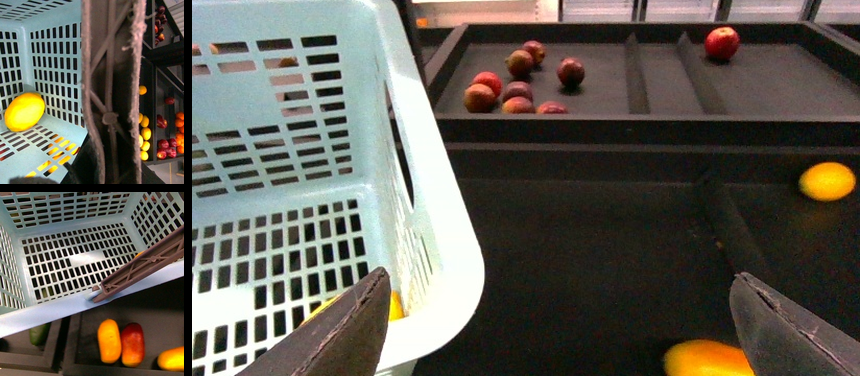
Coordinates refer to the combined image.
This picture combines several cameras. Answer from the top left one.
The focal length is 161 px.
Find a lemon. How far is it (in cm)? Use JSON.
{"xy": [24, 111], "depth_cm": 29.4}
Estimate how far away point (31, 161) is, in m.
0.24
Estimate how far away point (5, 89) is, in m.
0.30
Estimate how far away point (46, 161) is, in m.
0.24
